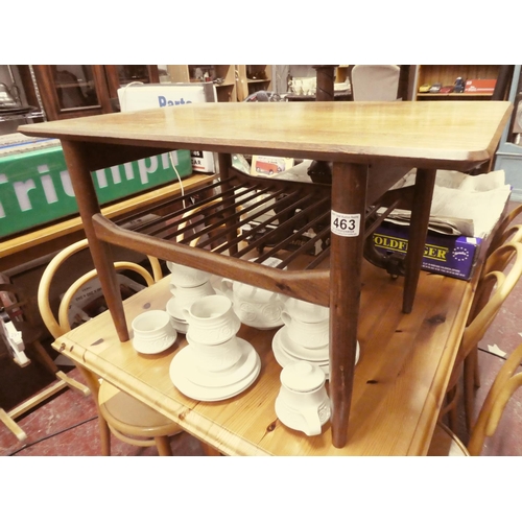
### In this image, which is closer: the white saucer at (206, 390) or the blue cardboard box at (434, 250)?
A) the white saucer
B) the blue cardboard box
A) the white saucer

